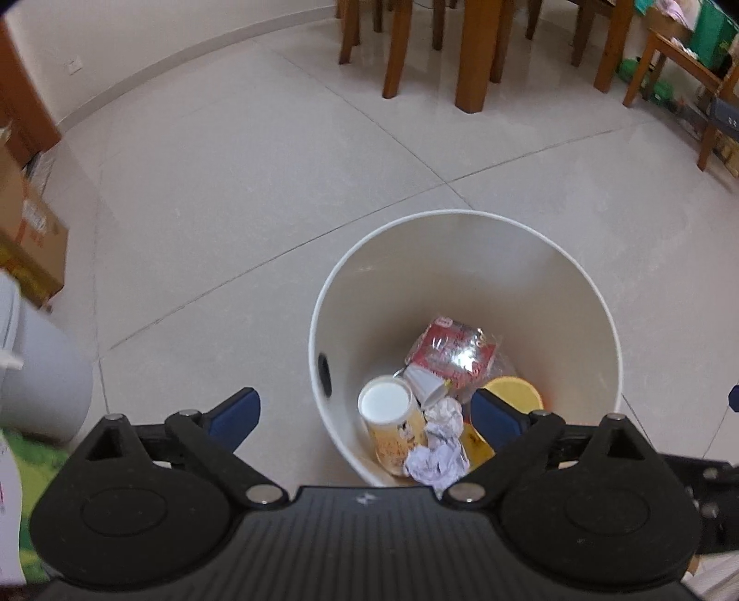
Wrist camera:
**Question:** How far back is point (295, 64) relative to point (289, 439), as seen by the camera? A rough figure will do.
**Answer:** Something like 540 millimetres.

**Question:** Determine whether point (176, 61) or point (632, 266) is closer to the camera.
**Answer:** Point (632, 266) is nearer the lens.

**Question:** What depth would a depth sensor at the camera report for point (532, 299)? A rough figure will do.
**Answer:** Approximately 304 millimetres.

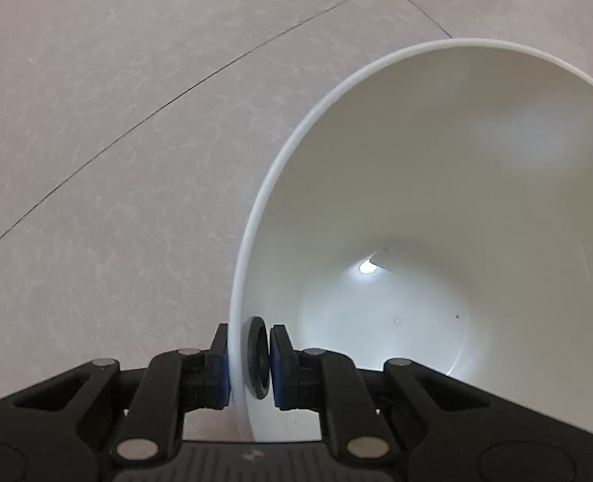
**Question:** What depth would a depth sensor at the camera report for point (161, 121)? A rough figure will do.
**Answer:** Approximately 447 millimetres.

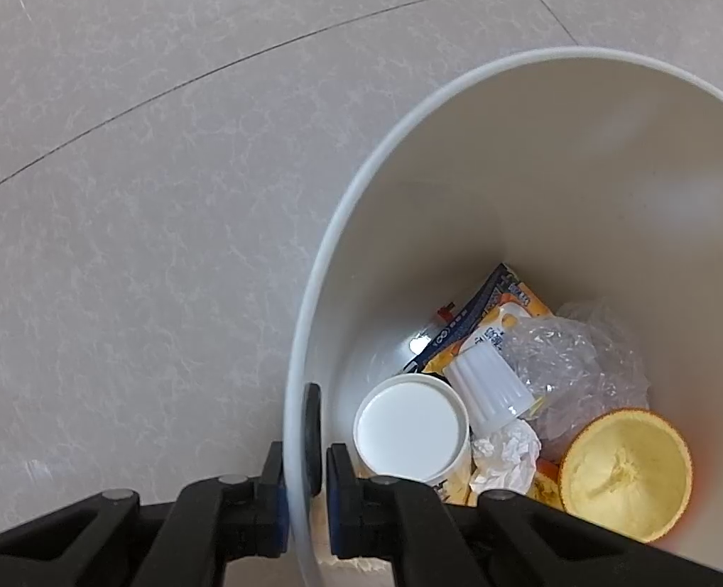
**Question:** What depth would a depth sensor at the camera report for point (177, 290)? A rough figure will do.
**Answer:** Approximately 394 millimetres.

